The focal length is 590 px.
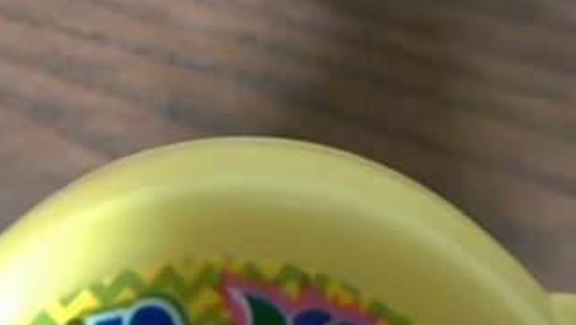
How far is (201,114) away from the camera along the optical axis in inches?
6.65

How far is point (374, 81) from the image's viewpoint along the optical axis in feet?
0.570

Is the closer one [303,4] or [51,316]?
[51,316]

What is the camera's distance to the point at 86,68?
0.558 feet

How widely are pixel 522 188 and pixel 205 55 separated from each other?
0.097 m

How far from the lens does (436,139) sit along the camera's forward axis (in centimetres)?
17.1

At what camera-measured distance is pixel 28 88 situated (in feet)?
0.551

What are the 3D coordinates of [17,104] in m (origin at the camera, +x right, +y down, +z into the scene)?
(-0.079, -0.017, 0.167)

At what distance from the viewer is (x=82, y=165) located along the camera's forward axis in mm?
164

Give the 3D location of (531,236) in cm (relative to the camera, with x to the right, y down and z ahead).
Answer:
(6.5, 1.9, 16.6)

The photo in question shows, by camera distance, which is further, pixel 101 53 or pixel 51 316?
pixel 101 53

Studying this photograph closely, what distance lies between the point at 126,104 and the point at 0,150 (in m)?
0.038

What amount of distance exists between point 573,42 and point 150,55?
12.6 centimetres

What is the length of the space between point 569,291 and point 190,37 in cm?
12.5

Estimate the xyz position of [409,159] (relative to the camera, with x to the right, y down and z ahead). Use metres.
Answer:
(0.033, -0.001, 0.169)

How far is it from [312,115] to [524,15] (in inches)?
2.85

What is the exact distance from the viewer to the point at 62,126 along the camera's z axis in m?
0.166

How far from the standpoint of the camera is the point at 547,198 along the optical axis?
169mm

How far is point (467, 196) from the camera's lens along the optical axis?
0.168 meters
